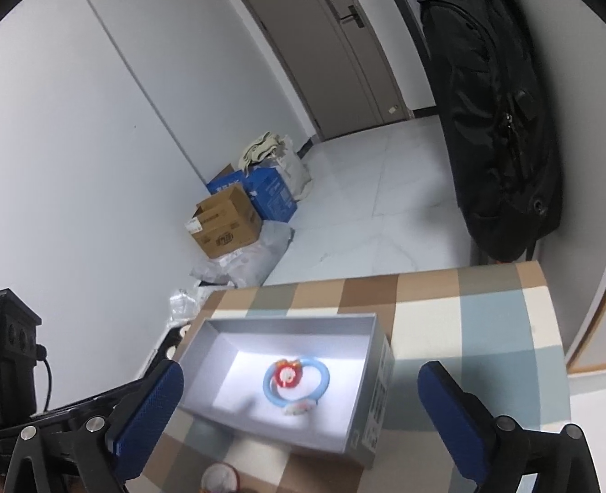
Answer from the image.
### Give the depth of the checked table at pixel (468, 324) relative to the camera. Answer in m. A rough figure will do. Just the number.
0.20

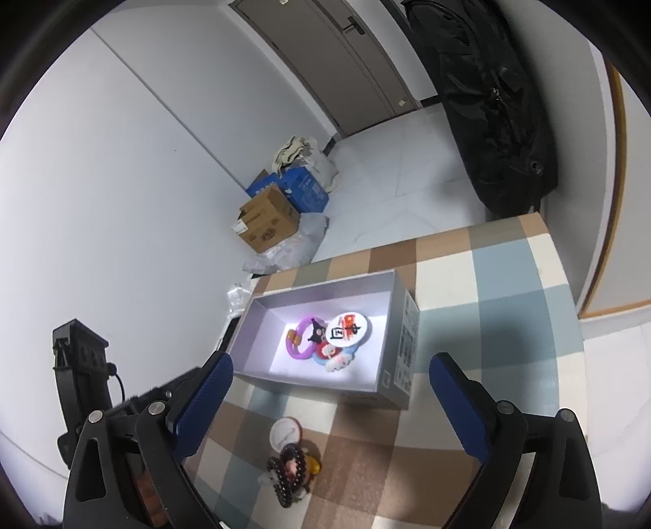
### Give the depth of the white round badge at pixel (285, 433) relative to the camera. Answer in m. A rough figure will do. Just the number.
0.22

